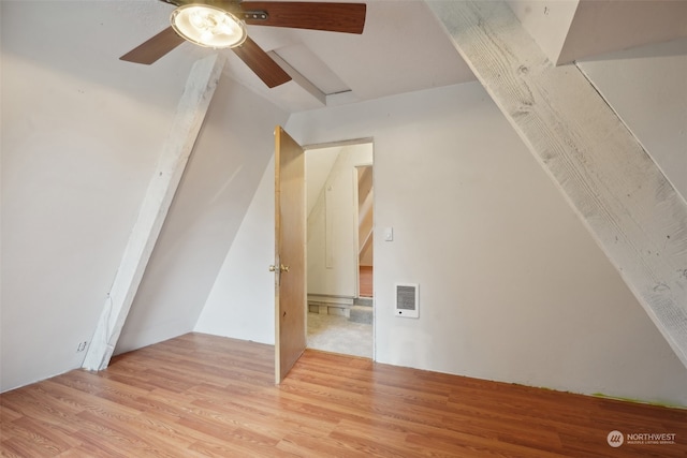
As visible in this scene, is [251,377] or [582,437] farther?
[251,377]

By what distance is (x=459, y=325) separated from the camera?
95.6 inches

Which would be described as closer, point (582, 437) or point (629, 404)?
point (582, 437)

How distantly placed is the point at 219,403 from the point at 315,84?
2581 millimetres

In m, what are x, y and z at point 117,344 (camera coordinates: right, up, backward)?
(-2.13, -1.09, -2.88)

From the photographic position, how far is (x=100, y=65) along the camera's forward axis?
1.78 m

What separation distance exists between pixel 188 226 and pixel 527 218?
2842 millimetres

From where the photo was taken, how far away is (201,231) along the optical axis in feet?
9.70

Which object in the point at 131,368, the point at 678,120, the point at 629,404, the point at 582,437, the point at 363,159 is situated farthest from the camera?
the point at 363,159

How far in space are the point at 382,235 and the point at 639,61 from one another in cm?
192

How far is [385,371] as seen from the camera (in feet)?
8.23

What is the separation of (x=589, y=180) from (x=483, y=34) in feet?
2.09

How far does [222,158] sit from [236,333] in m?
1.89

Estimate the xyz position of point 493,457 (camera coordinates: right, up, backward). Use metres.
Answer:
(0.75, -1.15, -1.54)

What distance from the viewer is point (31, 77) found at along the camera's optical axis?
5.16 ft

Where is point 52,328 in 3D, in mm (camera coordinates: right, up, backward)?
(-2182, -748, -2283)

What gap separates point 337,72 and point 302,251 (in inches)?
62.8

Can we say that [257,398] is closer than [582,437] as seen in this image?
No

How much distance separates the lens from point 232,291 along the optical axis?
3385 mm

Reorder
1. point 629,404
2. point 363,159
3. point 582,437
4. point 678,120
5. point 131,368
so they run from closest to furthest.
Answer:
point 678,120 → point 582,437 → point 629,404 → point 131,368 → point 363,159

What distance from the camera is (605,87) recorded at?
3.14 ft

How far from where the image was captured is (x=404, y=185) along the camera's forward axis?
2604 mm

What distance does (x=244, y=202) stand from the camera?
10.5 ft
